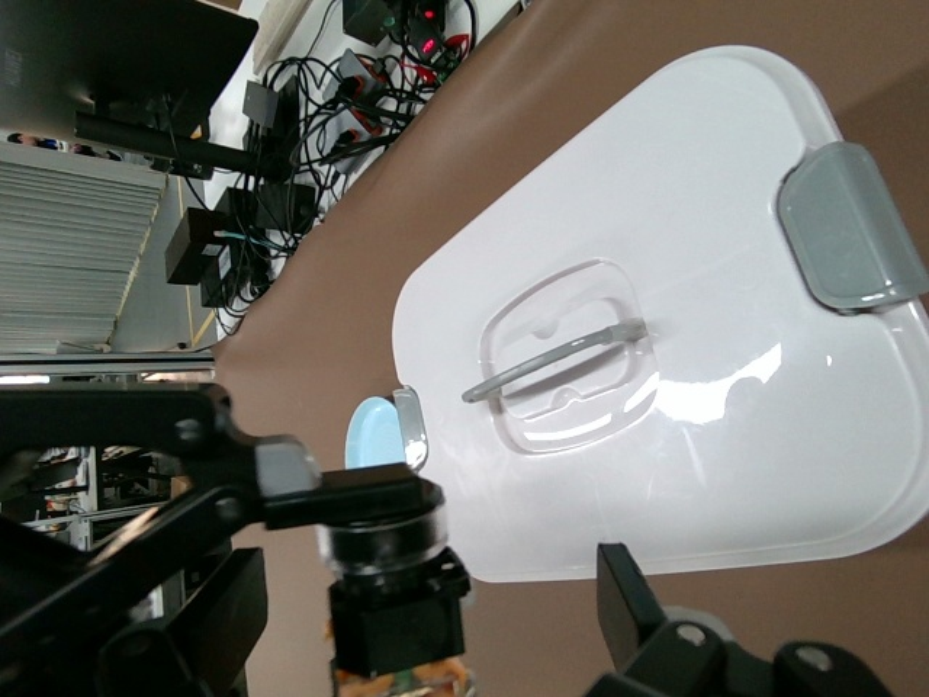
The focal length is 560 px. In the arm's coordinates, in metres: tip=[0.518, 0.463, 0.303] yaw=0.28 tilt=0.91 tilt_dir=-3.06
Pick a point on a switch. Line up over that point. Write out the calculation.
Switch: at (391, 601)
Spot straight below the gripper: (430, 555)
Gap right in the picture ≈ 0.001 m
Gap up in the picture ≈ -0.010 m
Picture right, in the arm's axes = (cos(yaw), sin(yaw)) = (cos(0.28), sin(0.28)) = (0.961, 0.276)
Picture up, in the arm's axes = (-sin(yaw), cos(yaw)) = (-0.276, 0.961)
Move = gap right · picture right + gap up · picture up = 0.001 · (0.961, 0.276) + (-0.010) · (-0.276, 0.961) = (0.004, -0.009) m
New position = tip + move = (0.518, 0.463) + (0.004, -0.009) = (0.522, 0.454) m
Distance to move = √(0.004² + (-0.009)²) = 0.010 m
Lined up to begin with (within 0.02 m)? 0.010 < 0.02, so yes
